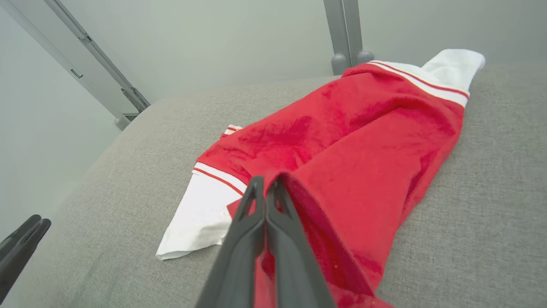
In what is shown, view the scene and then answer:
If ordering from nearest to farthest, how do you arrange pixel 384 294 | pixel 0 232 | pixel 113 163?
pixel 384 294 → pixel 113 163 → pixel 0 232

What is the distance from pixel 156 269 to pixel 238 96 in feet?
1.020

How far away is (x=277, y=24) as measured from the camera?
663 mm

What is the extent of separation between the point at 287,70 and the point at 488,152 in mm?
612

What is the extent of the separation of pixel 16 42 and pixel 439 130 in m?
1.031

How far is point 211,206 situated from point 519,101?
1.103 feet

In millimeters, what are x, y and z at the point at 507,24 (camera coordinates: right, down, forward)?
(445, -246, 487)

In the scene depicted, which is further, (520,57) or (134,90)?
(134,90)

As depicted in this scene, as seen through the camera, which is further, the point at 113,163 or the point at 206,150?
the point at 113,163

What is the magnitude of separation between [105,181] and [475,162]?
1.720 feet

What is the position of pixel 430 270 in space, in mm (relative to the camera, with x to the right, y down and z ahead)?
(114, 84, 183)

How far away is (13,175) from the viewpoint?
0.669m

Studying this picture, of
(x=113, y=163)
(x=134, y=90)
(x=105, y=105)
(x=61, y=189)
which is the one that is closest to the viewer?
(x=113, y=163)

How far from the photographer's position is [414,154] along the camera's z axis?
22.5cm

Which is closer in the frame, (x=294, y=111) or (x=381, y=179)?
(x=381, y=179)

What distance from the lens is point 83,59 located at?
0.945m

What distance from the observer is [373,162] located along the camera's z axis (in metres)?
0.224

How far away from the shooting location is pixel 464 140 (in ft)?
0.796

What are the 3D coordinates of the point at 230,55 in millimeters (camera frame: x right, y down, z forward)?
(-138, -314, 798)

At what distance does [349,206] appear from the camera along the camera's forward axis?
203 mm

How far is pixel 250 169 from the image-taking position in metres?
0.286

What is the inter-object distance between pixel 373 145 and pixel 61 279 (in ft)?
1.457

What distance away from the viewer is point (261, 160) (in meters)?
0.290
